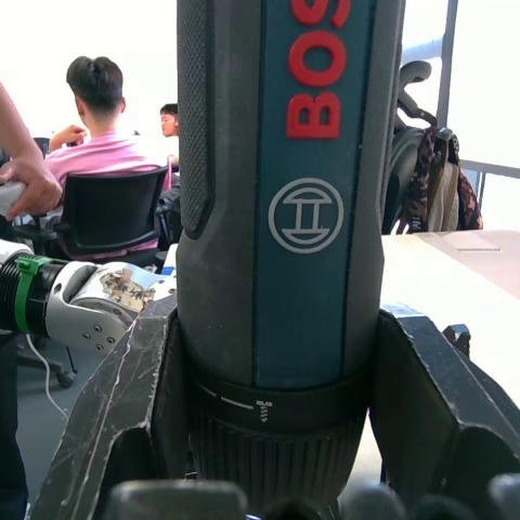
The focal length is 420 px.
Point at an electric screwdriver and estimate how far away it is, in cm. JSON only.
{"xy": [284, 141], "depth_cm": 6.1}
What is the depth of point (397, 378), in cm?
7.3
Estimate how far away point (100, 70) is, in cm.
140.2
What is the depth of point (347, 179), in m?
0.064
